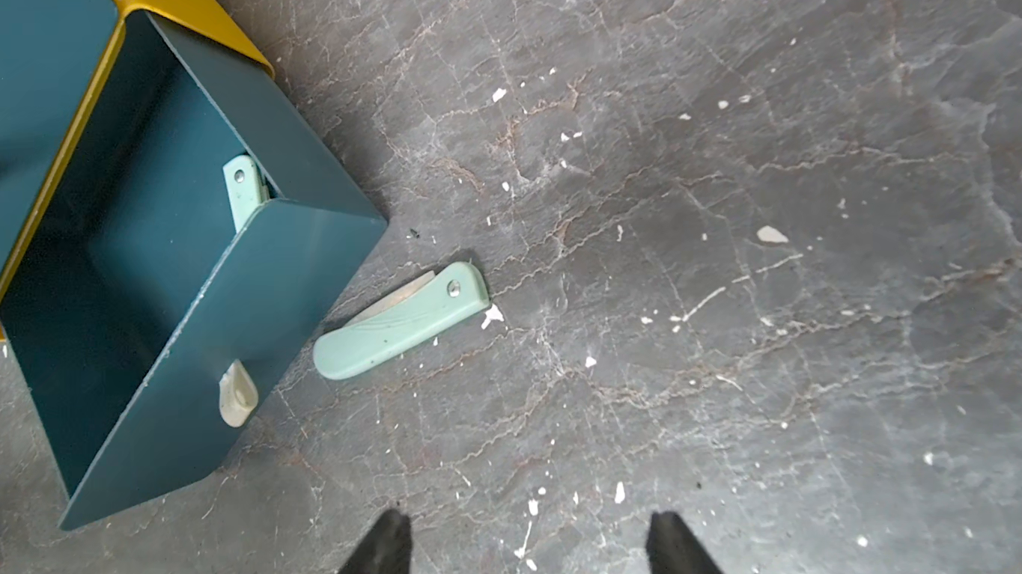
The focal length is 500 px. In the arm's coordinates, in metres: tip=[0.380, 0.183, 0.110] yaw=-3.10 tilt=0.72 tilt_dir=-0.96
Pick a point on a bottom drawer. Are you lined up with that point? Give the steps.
Bottom drawer: pixel (144, 295)
Where the gripper would land if lowered vertically: (654, 429)
Offset right in the picture ≈ -0.306 m
Offset up in the picture ≈ 0.047 m
Picture right, in the arm's axes = (cos(yaw), sin(yaw)) = (cos(-3.10), sin(-3.10)) = (-0.999, -0.042)
Picture up, in the arm's axes = (-sin(yaw), cos(yaw)) = (0.042, -0.999)
Move = offset right * picture right + offset up * picture up = -0.306 * (-0.999, -0.042) + 0.047 * (0.042, -0.999) = (0.308, -0.034) m
New position = tip + move = (0.380, 0.183) + (0.308, -0.034) = (0.688, 0.149) m
Distance to move = sqrt(0.308^2 + (-0.034)^2) = 0.310 m
Lined up (within 0.02 m)? 0.310 >= 0.02, so no
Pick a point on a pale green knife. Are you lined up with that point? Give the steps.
Pale green knife: pixel (439, 298)
Where the gripper would land if lowered vertically: (654, 429)
Offset right in the picture ≈ -0.088 m
Offset up in the picture ≈ 0.044 m
Picture right, in the arm's axes = (cos(yaw), sin(yaw)) = (cos(-3.10), sin(-3.10)) = (-0.999, -0.042)
Picture up, in the arm's axes = (-sin(yaw), cos(yaw)) = (0.042, -0.999)
Move = offset right * picture right + offset up * picture up = -0.088 * (-0.999, -0.042) + 0.044 * (0.042, -0.999) = (0.090, -0.040) m
New position = tip + move = (0.380, 0.183) + (0.090, -0.040) = (0.470, 0.143) m
Distance to move = sqrt(0.090^2 + (-0.040)^2) = 0.098 m
Lined up (within 0.02 m)? 0.098 >= 0.02, so no
